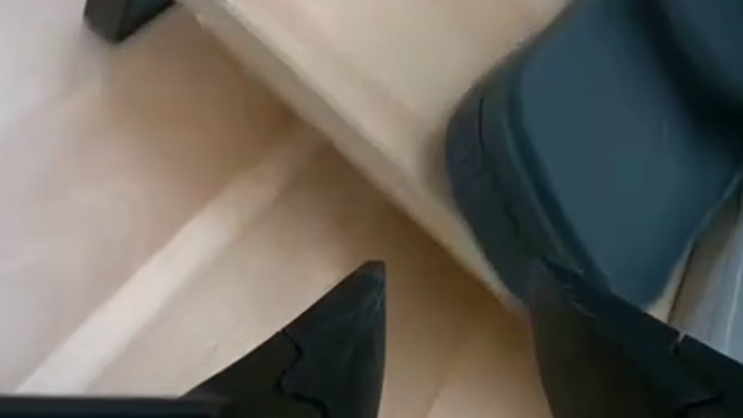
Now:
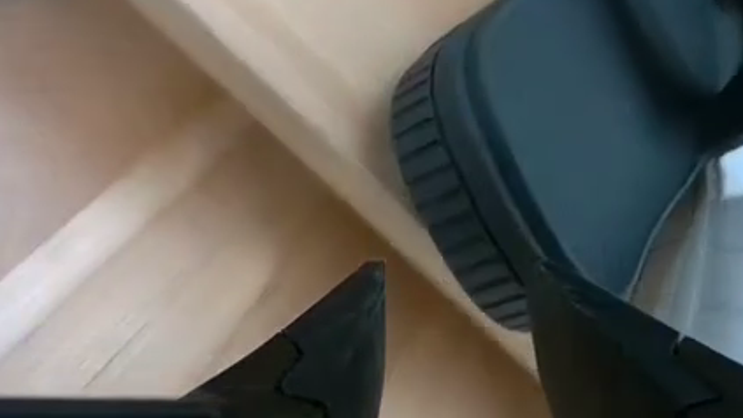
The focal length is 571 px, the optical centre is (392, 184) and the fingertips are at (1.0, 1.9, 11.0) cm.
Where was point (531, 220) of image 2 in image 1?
[561, 231]
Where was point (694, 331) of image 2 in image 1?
[737, 329]
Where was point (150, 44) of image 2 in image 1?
[239, 79]
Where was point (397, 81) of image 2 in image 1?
[452, 105]
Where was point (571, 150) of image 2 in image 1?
[609, 164]
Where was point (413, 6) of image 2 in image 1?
[464, 37]
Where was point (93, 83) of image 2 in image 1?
[194, 114]
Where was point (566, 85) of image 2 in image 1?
[602, 106]
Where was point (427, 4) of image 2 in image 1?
[477, 35]
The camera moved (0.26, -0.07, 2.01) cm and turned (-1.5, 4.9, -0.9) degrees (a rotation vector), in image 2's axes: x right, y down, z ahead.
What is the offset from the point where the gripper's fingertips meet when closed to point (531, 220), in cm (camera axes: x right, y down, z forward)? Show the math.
Match in image 1: (561, 231)
Lens distortion: small, but the point shifts too little to triangulate reliably
Estimated depth ≈ 12.1 cm
Right of the camera = (x − centre x) × depth / focal length = (531 − 392) × 12.1 / 571 = 2.9 cm
Down from the camera = (y − centre y) × depth / focal length = (220 − 184) × 12.1 / 571 = 0.8 cm
Offset = (right, down, depth) − fingertips = (2.9, 0.8, 12.1) − (1.0, 1.9, 11.0) = (1.9, -1.1, 1.1) cm
Between the fingers? maybe
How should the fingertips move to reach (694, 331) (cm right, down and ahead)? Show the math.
Match in image 1: (737, 329)
Lens distortion: small
With the camera's turn undone = (737, 329) rotated by (1.5, -4.9, 0.9) degrees = (670, 312)
Parallax in x = 670 − 694 = -24 px
Pixels from centre = 670 − 392 = 278 px
Depth = (focal length × move right − pixels from centre × move ahead) / parallax = (571 × 0.26 − 278 × 2.01) / (-24) = (148.46 − 558.78) / (-24) = -410.32 / (-24) = 17.1 cm
Right of the camera ≈ 9.2 cm
Down from the camera ≈ 4.4 cm
Offset = (right, down, depth) − fingertips = (9.2, 4.4, 17.1) − (1.0, 1.9, 11.0) = (8.2, 2.5, 6.1) cm
Between the fingers? no
